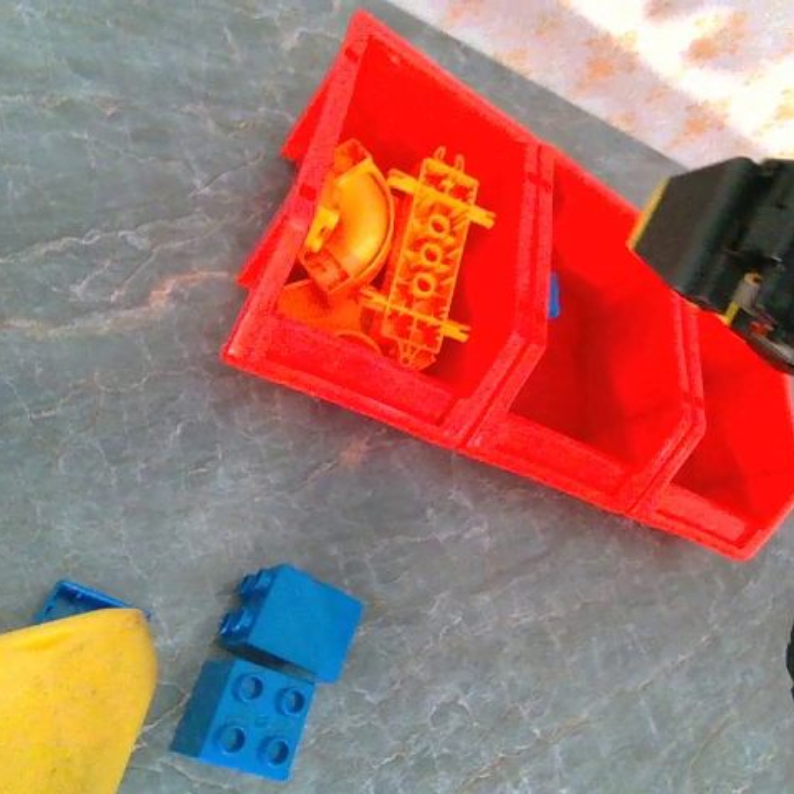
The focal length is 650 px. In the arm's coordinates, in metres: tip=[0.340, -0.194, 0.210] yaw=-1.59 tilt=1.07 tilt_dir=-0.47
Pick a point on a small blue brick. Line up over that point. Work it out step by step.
Small blue brick: pixel (247, 710)
Where the gripper would land: (135, 688)
Error right in the picture ≈ 0.028 m
Error up in the picture ≈ -0.006 m
Picture right, in the arm's axes = (cos(yaw), sin(yaw)) = (cos(-1.59), sin(-1.59)) = (-0.019, -1.000)
Picture up, in the arm's axes = (-sin(yaw), cos(yaw)) = (1.000, -0.019)
Move = error right · picture right + error up · picture up = 0.028 · (-0.019, -1.000) + (-0.006) · (1.000, -0.019) = (-0.007, -0.028) m
Goal = tip + move = (0.340, -0.194) + (-0.007, -0.028) = (0.333, -0.222) m
Distance to move = √((-0.007)² + (-0.028)²) = 0.029 m
Lined up before the move (within 0.02 m)? 0.029 ≥ 0.02, so no
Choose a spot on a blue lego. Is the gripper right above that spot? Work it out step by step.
Blue lego: pixel (298, 621)
Where the gripper would land: (135, 688)
Error right in the picture ≈ 0.046 m
Error up in the picture ≈ 0.024 m
Picture right, in the arm's axes = (cos(yaw), sin(yaw)) = (cos(-1.59), sin(-1.59)) = (-0.019, -1.000)
Picture up, in the arm's axes = (-sin(yaw), cos(yaw)) = (1.000, -0.019)
Move = error right · picture right + error up · picture up = 0.046 · (-0.019, -1.000) + 0.024 · (1.000, -0.019) = (0.023, -0.046) m
Goal = tip + move = (0.340, -0.194) + (0.023, -0.046) = (0.363, -0.240) m
Distance to move = √(0.023² + (-0.046)²) = 0.051 m
Lined up (within 0.02 m)? 0.051 ≥ 0.02, so no
